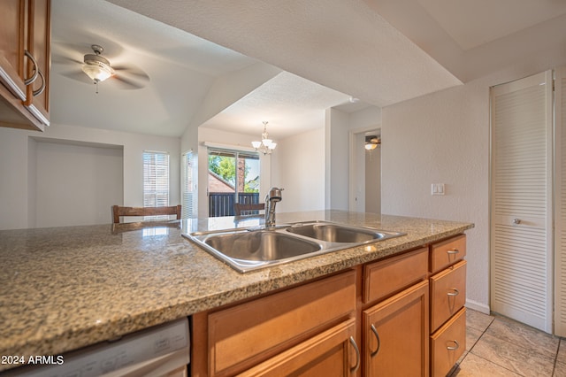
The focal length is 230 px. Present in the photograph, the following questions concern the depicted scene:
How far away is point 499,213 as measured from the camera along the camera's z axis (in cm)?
193

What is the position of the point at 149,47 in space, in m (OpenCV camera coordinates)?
(-1.65, -1.75, 2.88)

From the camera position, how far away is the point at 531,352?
1.51 metres

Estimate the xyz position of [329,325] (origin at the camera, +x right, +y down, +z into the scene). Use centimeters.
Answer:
(14, 42, 72)

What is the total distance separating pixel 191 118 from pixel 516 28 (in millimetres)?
4779

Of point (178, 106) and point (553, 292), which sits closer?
point (553, 292)

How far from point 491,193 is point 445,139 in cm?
60

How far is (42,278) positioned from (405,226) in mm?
1457

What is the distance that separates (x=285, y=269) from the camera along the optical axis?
62 centimetres

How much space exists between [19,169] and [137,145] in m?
1.78

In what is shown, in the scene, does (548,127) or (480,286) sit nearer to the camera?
(548,127)

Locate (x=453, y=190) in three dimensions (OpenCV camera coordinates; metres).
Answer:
(1.57, 0.02, 2.14)

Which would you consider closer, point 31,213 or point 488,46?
point 488,46

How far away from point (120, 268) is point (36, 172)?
584 cm

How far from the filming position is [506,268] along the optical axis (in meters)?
1.91

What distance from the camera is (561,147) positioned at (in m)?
1.64

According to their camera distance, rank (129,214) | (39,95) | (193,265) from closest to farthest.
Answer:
(193,265)
(39,95)
(129,214)

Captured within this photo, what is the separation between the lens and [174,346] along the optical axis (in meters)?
0.45

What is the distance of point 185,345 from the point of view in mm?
461

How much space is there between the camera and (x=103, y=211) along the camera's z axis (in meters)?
5.09

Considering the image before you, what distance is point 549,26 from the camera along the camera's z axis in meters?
1.73

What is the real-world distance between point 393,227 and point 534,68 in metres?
1.80

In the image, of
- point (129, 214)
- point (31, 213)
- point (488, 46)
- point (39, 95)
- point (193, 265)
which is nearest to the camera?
point (193, 265)
